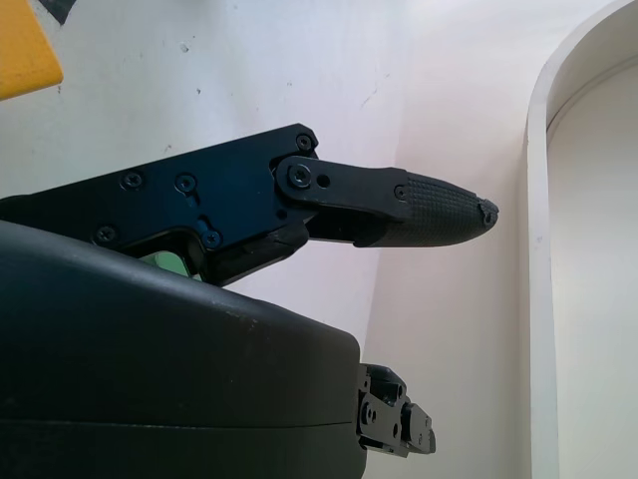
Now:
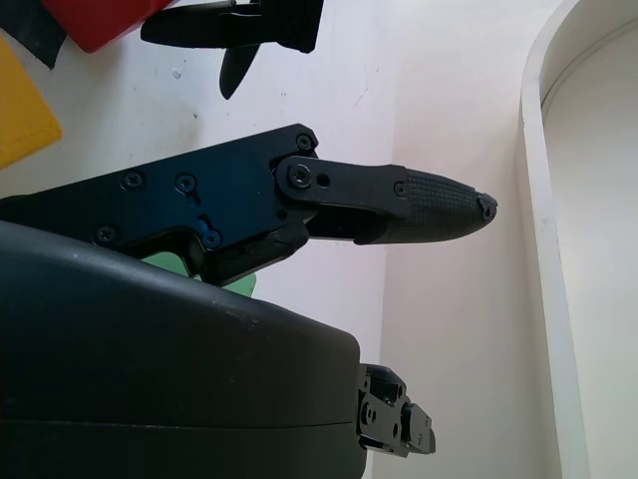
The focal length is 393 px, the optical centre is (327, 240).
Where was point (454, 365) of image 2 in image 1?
[436, 373]
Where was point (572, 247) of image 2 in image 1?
[564, 269]
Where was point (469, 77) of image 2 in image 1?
[478, 92]
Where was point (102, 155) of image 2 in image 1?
[103, 113]
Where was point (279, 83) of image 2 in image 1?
[287, 73]
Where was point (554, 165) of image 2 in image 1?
[555, 186]
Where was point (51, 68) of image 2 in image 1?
[61, 24]
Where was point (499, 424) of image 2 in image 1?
[475, 435]
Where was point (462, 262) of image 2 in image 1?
[453, 273]
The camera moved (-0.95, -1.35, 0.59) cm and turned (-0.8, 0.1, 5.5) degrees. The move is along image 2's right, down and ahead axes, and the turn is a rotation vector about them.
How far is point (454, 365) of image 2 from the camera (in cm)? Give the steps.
In image 1: (436, 373)
Lens distortion: small
Without the rotation = (436, 373) rotated by (0.8, -0.1, -5.5) degrees = (447, 356)
Disparity in y = 356 - 365 = -9 px, too small to triangulate
Depth ≈ 62.5 cm
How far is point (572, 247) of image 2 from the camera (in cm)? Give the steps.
In image 1: (564, 269)
Lens distortion: small
Without the rotation = (564, 269) rotated by (0.8, -0.1, -5.5) degrees = (564, 241)
Disparity in x = 564 - 572 = -8 px, too small to triangulate
Depth ≈ 71.3 cm
